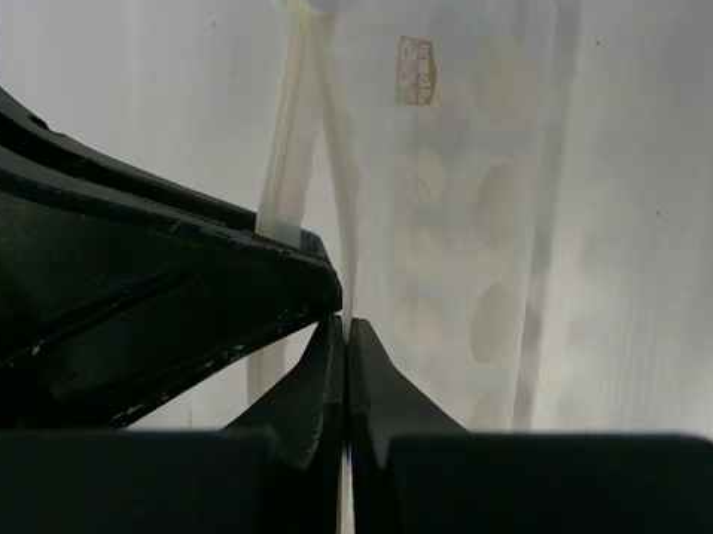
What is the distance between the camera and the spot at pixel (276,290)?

About 13.1 cm.

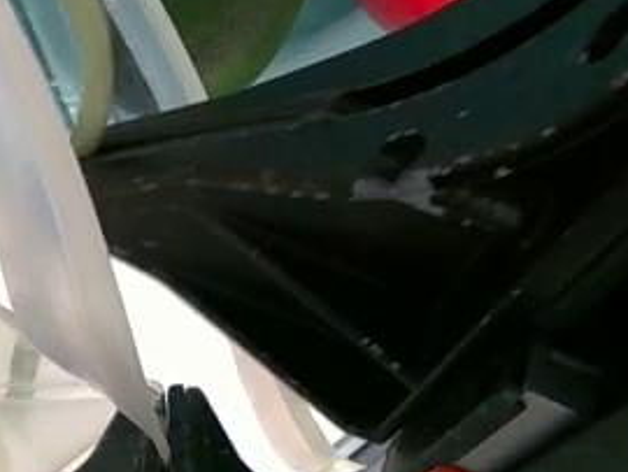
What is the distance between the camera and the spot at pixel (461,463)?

About 14.7 cm.

